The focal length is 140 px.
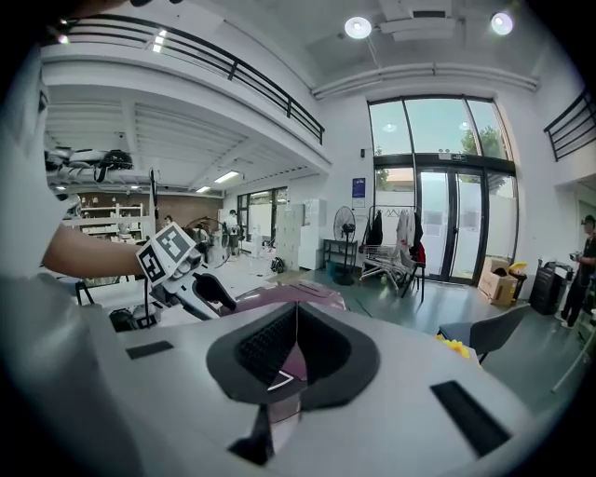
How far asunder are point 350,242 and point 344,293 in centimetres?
119.8

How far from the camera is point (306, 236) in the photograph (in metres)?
3.370

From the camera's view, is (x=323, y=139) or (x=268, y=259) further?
(x=268, y=259)

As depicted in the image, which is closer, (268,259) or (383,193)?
(383,193)

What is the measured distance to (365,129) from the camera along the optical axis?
8.879 ft

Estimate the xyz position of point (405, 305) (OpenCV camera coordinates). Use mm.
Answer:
(1626, 1084, 1726)

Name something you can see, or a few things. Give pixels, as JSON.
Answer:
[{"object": "lid", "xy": [293, 296]}]

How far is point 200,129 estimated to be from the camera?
1.723m

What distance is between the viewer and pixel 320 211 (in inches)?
129.42

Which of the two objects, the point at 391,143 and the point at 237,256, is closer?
the point at 391,143

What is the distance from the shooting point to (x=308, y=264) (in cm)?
331.4

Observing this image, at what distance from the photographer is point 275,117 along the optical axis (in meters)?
1.726

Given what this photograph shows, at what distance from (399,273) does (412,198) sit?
5.253ft

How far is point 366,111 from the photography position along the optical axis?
2.606 meters

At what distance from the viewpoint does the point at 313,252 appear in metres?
3.221

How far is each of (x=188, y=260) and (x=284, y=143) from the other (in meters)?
2.444

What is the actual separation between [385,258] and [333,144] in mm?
2974

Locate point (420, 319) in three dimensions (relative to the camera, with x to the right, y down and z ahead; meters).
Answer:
(1.639, 1.147, 1.383)
